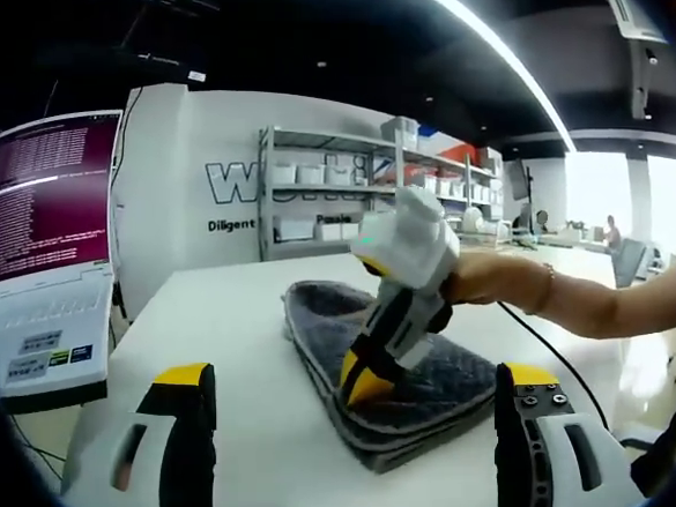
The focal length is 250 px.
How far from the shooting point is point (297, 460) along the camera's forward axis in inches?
5.57

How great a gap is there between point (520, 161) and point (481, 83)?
1.622 meters

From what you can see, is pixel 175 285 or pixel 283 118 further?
pixel 283 118

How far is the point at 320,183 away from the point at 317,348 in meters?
2.396

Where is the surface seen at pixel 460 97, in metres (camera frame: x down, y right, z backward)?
(-2.328, 1.753, -2.741)

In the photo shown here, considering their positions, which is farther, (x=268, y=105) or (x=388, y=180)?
(x=388, y=180)

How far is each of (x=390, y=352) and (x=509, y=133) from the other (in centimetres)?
561.9

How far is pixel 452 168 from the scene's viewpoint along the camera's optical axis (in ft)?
12.054

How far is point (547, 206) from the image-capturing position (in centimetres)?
418.7

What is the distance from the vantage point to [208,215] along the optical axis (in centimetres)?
236.2

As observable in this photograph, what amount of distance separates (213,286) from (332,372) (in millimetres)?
566

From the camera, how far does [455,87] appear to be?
2.495 metres

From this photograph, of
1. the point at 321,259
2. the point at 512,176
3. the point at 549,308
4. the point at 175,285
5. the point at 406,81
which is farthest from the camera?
the point at 406,81

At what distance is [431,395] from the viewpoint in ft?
0.658

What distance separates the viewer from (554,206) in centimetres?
401.0

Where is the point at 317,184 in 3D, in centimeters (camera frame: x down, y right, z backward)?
(-72.6, -22.3, -249.9)

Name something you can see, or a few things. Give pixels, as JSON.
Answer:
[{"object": "monitor", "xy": [49, 192]}]

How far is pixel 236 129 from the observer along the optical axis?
2387 mm
